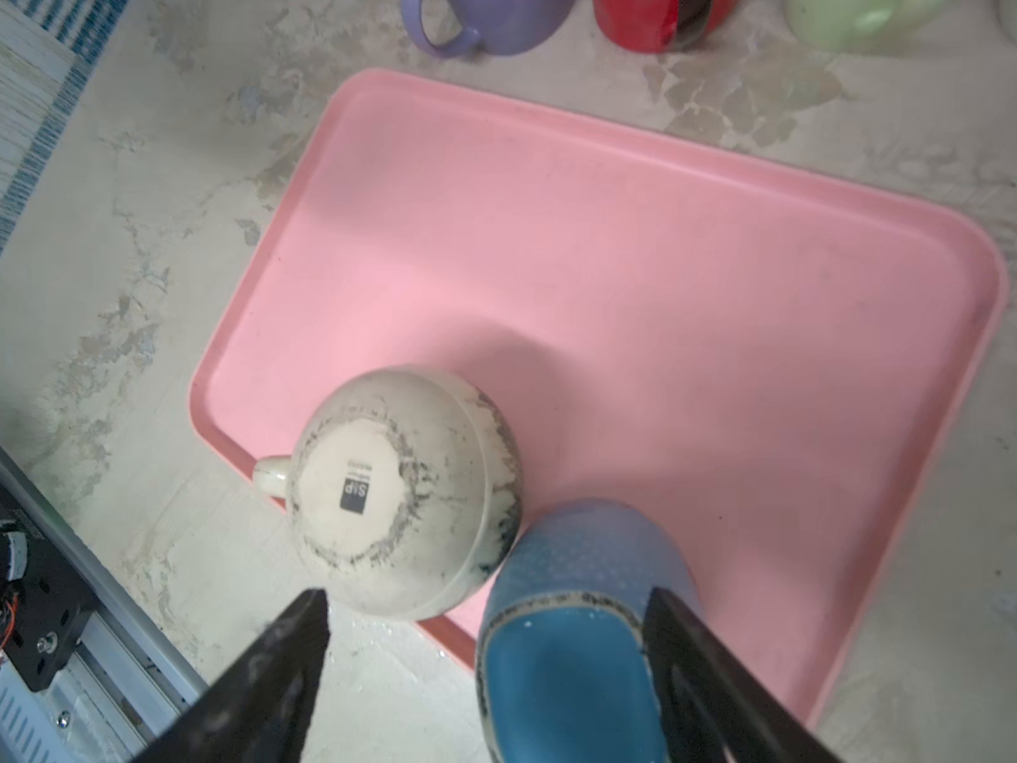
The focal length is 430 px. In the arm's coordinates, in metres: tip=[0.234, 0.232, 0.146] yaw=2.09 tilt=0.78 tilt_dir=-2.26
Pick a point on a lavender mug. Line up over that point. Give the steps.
Lavender mug: pixel (508, 27)
Going straight down, the gripper lands at: (511, 596)
Offset right in the image ~ -0.016 m
Offset up in the image ~ 0.279 m
Image right, in the arm's axes = (cos(yaw), sin(yaw)) = (cos(2.09), sin(2.09)) = (-0.496, 0.868)
Image up, in the arm's axes = (-sin(yaw), cos(yaw)) = (-0.868, -0.496)
Move = offset right * image right + offset up * image up = -0.016 * (-0.496, 0.868) + 0.279 * (-0.868, -0.496) = (-0.234, -0.152) m
New position = tip + move = (0.234, 0.232) + (-0.234, -0.152) = (0.000, 0.080) m
Distance to move = sqrt((-0.234)**2 + (-0.152)**2) = 0.279 m
Lined up before moving (within 0.02 m)? 0.279 >= 0.02, so no
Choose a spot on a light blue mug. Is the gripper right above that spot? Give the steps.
Light blue mug: pixel (567, 703)
Going straight down, the gripper lands at: (511, 596)
Offset right in the image ~ 0.014 m
Offset up in the image ~ -0.022 m
Image right, in the arm's axes = (cos(yaw), sin(yaw)) = (cos(2.09), sin(2.09)) = (-0.496, 0.868)
Image up, in the arm's axes = (-sin(yaw), cos(yaw)) = (-0.868, -0.496)
Move = offset right * image right + offset up * image up = 0.014 * (-0.496, 0.868) + (-0.022) * (-0.868, -0.496) = (0.012, 0.023) m
New position = tip + move = (0.234, 0.232) + (0.012, 0.023) = (0.246, 0.255) m
Distance to move = sqrt(0.012**2 + 0.023**2) = 0.026 m
Lined up (within 0.02 m)? 0.026 >= 0.02, so no
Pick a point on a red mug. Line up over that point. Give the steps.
Red mug: pixel (644, 25)
Going straight down, the gripper lands at: (511, 596)
Offset right in the image ~ 0.058 m
Offset up in the image ~ 0.251 m
Image right, in the arm's axes = (cos(yaw), sin(yaw)) = (cos(2.09), sin(2.09)) = (-0.496, 0.868)
Image up, in the arm's axes = (-sin(yaw), cos(yaw)) = (-0.868, -0.496)
Move = offset right * image right + offset up * image up = 0.058 * (-0.496, 0.868) + 0.251 * (-0.868, -0.496) = (-0.247, -0.074) m
New position = tip + move = (0.234, 0.232) + (-0.247, -0.074) = (-0.013, 0.158) m
Distance to move = sqrt((-0.247)**2 + (-0.074)**2) = 0.258 m
Lined up before moving (within 0.02 m)? 0.258 >= 0.02, so no
